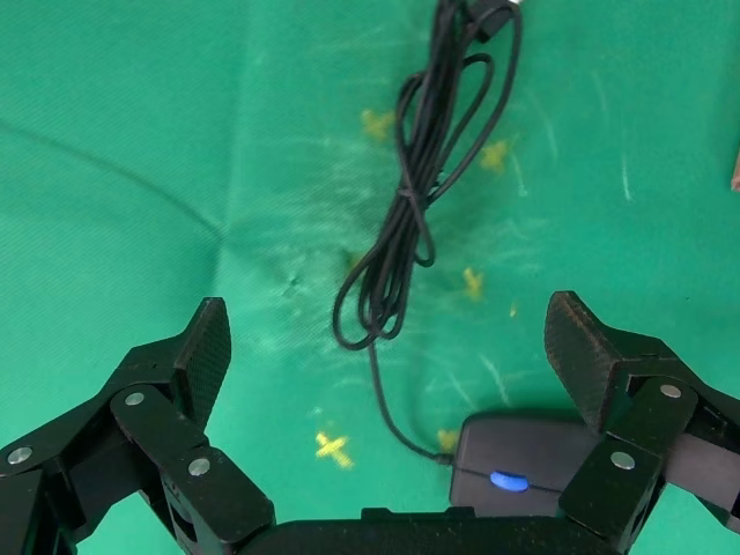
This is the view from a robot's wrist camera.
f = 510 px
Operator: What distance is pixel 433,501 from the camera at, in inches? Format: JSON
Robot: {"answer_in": 9}
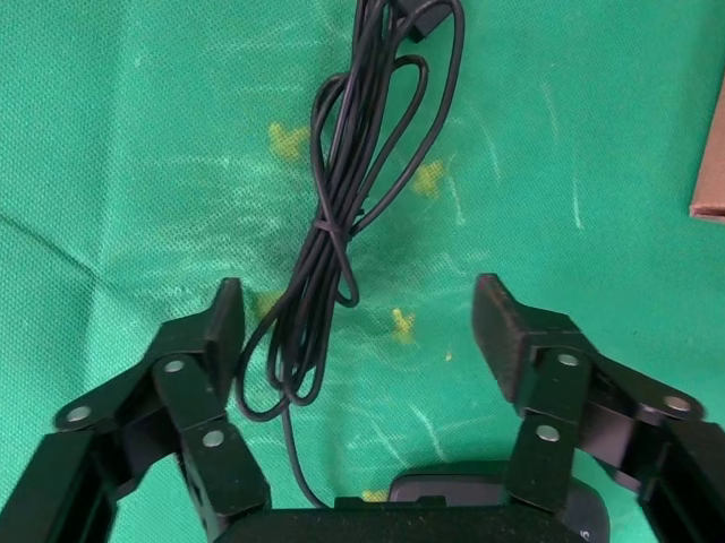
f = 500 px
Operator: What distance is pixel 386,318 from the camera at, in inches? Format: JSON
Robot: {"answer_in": 7}
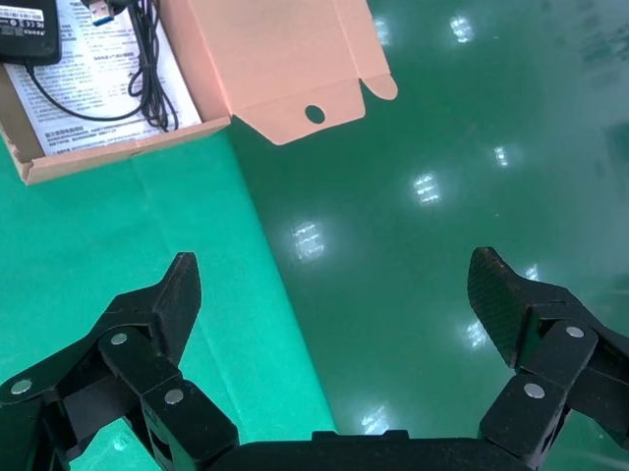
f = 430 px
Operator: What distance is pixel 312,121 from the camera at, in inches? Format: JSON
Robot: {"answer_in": 21}
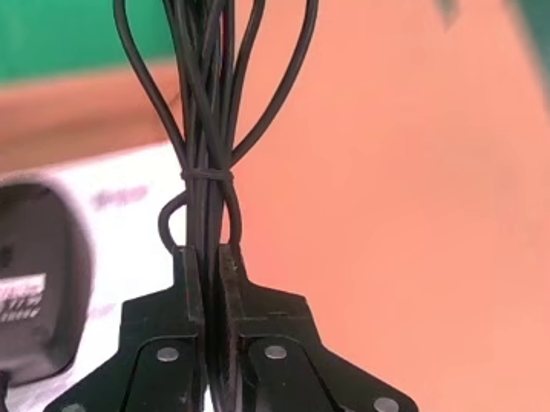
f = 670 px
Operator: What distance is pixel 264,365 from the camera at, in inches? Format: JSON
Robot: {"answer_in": 4}
